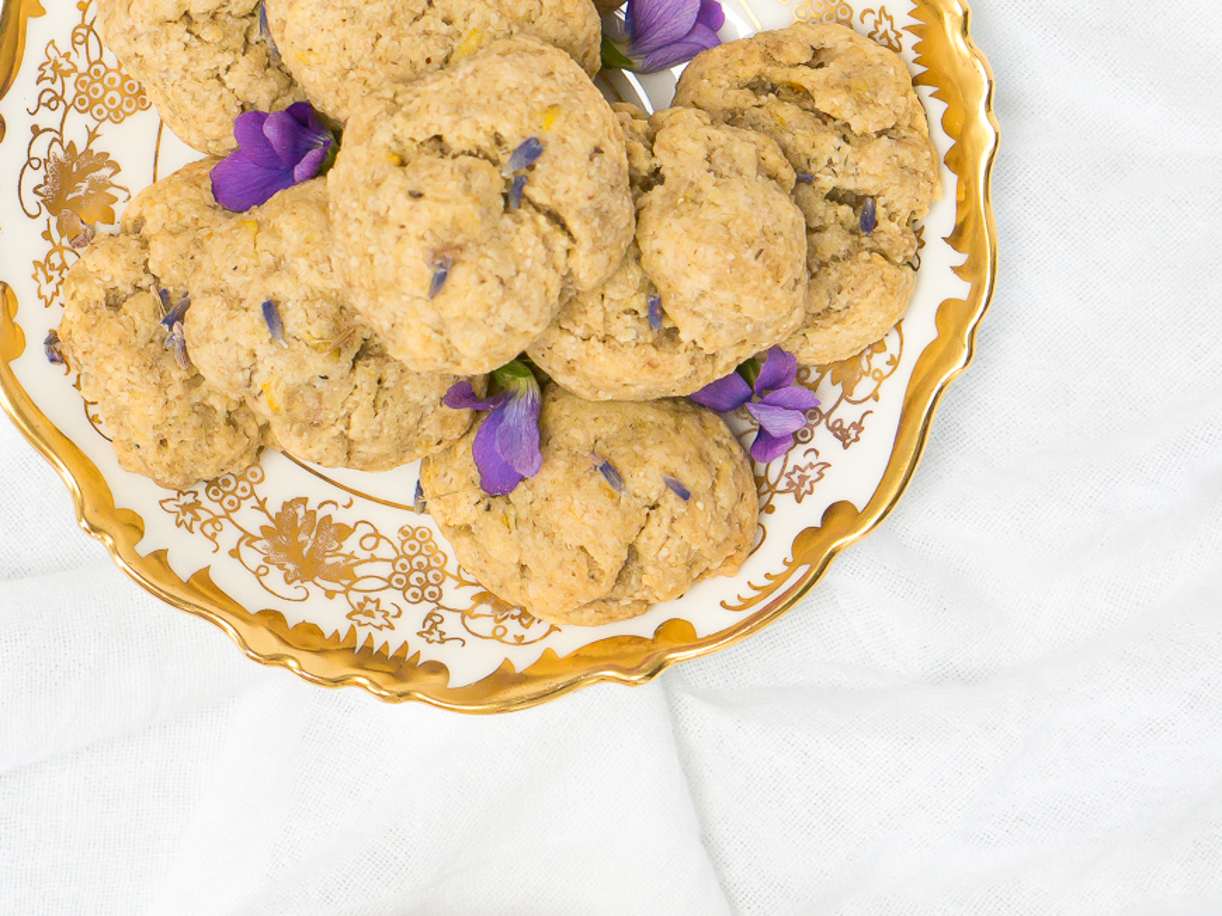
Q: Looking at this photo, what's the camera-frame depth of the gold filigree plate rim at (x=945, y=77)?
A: 0.394 m
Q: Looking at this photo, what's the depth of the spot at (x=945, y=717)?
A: 0.412 m
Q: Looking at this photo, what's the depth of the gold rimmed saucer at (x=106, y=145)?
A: 0.400 m
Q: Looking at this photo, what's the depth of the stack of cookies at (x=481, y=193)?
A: 0.339 m
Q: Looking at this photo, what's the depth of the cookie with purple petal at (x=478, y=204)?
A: 0.338 m
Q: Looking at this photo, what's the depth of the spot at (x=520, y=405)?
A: 0.370 m
